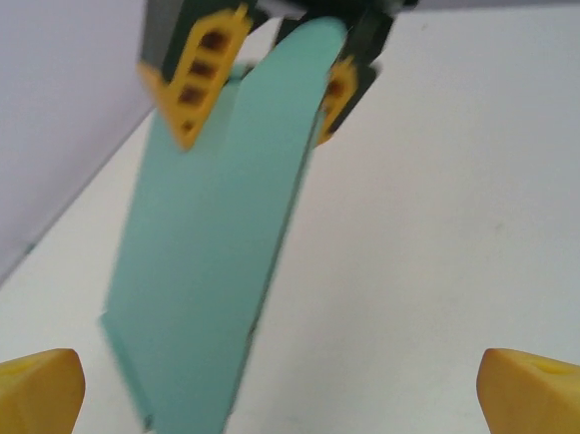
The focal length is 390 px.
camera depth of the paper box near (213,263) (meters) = 0.141
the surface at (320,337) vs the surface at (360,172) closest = surface at (320,337)
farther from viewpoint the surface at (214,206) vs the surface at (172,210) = surface at (172,210)
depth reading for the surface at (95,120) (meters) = 0.572
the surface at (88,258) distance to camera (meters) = 0.459
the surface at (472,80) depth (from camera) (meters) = 0.438
